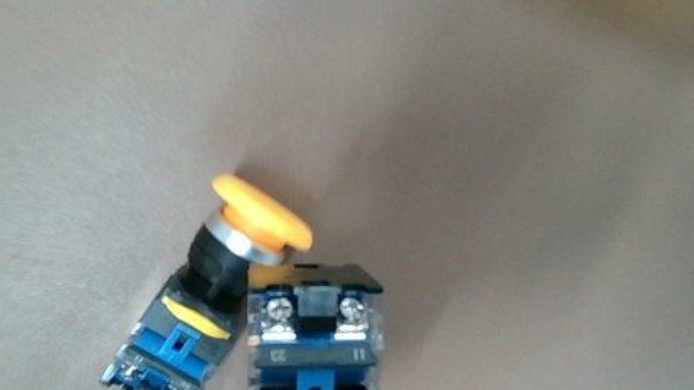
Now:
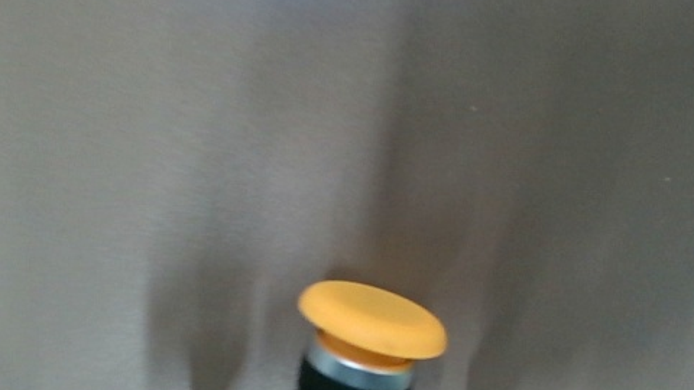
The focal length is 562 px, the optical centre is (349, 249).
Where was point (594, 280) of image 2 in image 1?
[426, 240]
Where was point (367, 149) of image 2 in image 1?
[294, 91]
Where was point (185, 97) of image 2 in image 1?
[164, 0]
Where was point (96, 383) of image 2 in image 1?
[4, 209]
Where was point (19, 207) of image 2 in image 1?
out of view
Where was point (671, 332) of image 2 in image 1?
[466, 293]
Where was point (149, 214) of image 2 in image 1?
[102, 82]
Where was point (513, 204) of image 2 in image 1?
[386, 167]
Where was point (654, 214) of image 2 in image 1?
[477, 205]
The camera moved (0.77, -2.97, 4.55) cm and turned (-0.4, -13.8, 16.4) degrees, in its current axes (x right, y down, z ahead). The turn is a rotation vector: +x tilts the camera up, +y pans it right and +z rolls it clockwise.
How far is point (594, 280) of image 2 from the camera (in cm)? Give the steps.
In image 1: (426, 240)
Lens distortion: small
Without the rotation = (426, 240) rotated by (0.4, 13.8, -16.4) degrees = (563, 192)
Shift in y = 192 − 280 = -88 px
Pixels from centre = 192 − 249 = -57 px
Depth = (focal length × move down − pixels from centre × move ahead) / shift = (562 × (-2.97) − (-57) × 4.55) / (-88) = (-1669.14 − (-259.35)) / (-88) = -1409.79 / (-88) = 16.0 cm
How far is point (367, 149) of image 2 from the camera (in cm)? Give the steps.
In image 1: (294, 91)
Lens distortion: small
Without the rotation = (294, 91) rotated by (0.4, 13.8, -16.4) degrees = (385, 90)
Shift in y = 90 − 149 = -59 px
Pixels from centre = 90 − 249 = -159 px
Depth = (focal length × move down − pixels from centre × move ahead) / shift = (562 × (-2.97) − (-159) × 4.55) / (-59) = (-1669.14 − (-723.45)) / (-59) = -945.69 / (-59) = 16.0 cm
